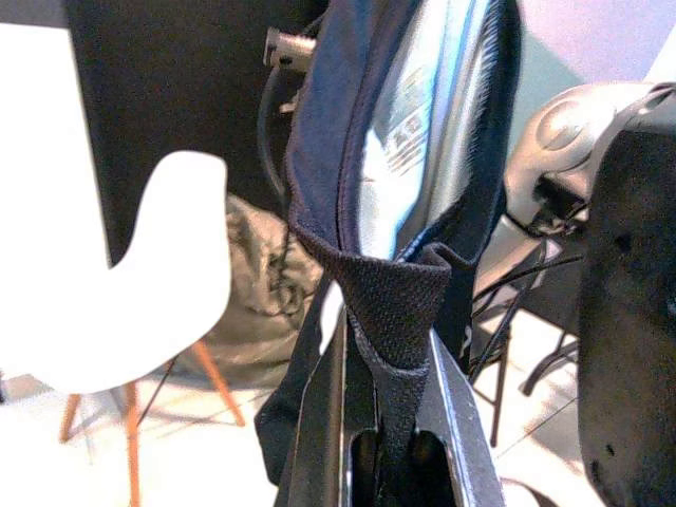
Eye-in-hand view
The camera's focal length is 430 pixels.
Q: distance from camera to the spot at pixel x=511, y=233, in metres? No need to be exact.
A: 0.31 metres
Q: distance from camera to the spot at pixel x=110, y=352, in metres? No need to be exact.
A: 0.84 metres
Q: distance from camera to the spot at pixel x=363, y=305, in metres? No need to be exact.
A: 0.07 metres
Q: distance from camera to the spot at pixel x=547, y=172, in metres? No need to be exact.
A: 0.28 metres
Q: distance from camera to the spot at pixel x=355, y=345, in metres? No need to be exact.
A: 0.07 metres
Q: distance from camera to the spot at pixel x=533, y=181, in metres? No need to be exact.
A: 0.29 metres
